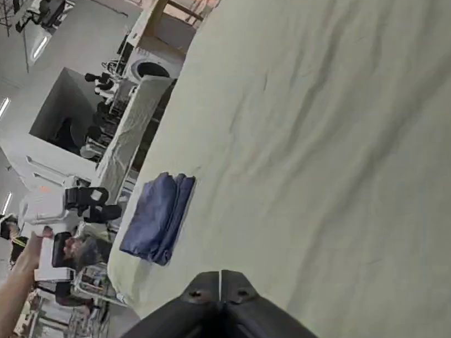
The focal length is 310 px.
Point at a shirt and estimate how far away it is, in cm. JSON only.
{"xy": [157, 217], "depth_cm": 53.4}
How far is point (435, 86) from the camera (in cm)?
17.9
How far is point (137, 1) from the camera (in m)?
7.38
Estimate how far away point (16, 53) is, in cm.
697.8
